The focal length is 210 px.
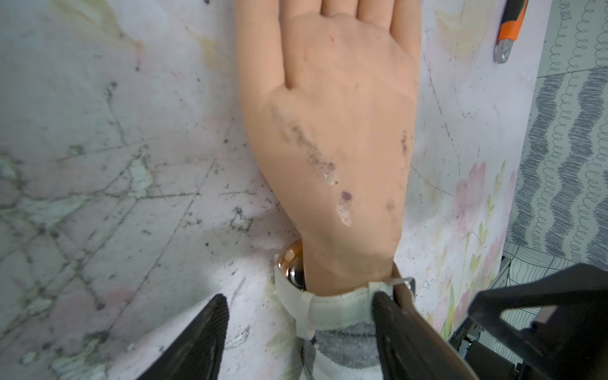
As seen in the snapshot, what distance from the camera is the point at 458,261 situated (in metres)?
0.303

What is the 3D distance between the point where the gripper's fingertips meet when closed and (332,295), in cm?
1.6

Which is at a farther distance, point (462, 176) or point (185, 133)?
point (462, 176)

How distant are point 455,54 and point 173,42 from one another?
0.785 feet

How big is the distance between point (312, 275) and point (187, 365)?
0.057m

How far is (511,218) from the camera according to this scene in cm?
52.0

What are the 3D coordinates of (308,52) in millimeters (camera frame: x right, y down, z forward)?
(3, -46, 79)

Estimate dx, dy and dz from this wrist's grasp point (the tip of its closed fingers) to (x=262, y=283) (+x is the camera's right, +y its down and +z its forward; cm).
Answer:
(-2.1, 0.1, 2.3)

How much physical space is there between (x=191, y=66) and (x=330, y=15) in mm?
59

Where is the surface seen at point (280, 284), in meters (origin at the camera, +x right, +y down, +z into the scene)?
(-0.011, 0.049, 0.114)

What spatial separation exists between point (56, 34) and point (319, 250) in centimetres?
11.0

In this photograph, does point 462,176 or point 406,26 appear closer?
point 406,26

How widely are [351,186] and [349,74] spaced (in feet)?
0.135

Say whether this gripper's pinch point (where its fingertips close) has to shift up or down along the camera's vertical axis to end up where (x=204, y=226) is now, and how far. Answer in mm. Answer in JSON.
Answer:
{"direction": "up", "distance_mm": 33}

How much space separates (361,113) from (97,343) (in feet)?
0.428

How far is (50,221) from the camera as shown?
2.69 inches

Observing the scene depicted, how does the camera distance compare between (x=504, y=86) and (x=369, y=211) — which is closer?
(x=369, y=211)

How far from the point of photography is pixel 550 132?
449 millimetres

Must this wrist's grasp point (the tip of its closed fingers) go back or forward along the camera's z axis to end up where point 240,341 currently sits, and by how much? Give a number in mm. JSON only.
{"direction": "forward", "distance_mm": 21}

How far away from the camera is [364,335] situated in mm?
103

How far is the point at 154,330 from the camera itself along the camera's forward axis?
91 mm

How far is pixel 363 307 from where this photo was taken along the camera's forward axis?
0.311ft

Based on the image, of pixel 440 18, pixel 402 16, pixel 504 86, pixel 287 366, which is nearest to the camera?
pixel 402 16

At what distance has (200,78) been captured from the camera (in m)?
0.085

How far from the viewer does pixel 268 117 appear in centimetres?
7.3

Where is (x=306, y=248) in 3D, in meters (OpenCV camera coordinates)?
(0.003, 0.027, 0.100)

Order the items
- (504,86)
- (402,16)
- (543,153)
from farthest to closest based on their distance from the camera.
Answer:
(543,153) → (504,86) → (402,16)
